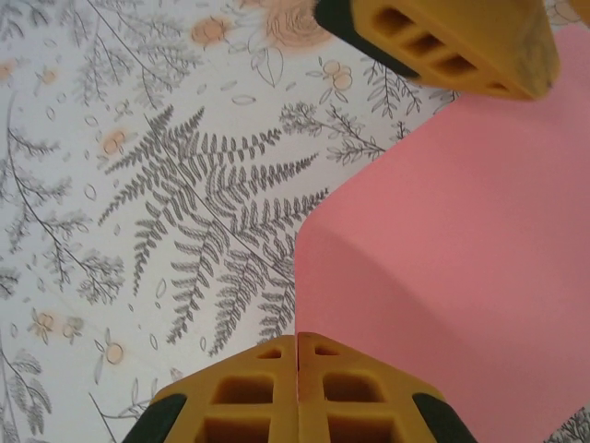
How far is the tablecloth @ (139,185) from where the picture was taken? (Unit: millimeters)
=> 182
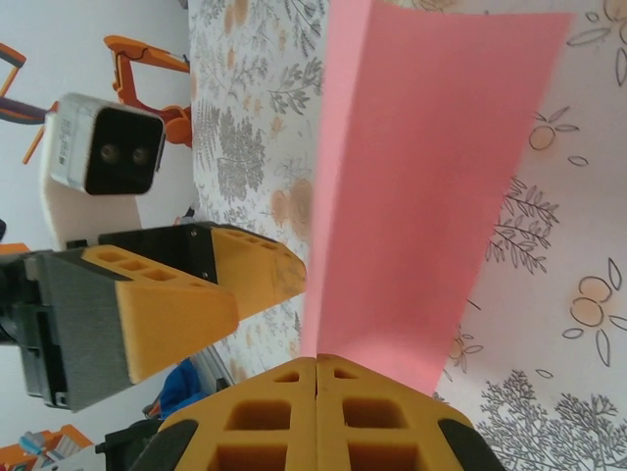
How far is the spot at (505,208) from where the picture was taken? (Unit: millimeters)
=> 145
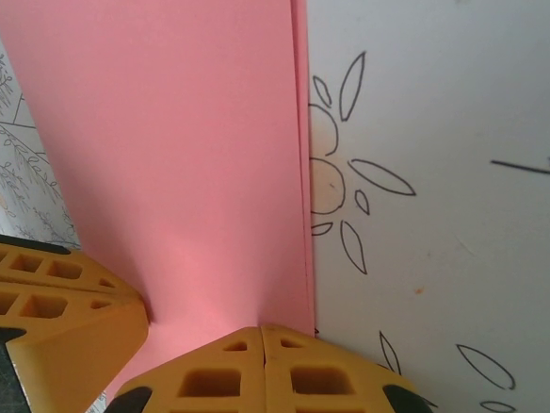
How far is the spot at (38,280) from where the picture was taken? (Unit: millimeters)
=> 112
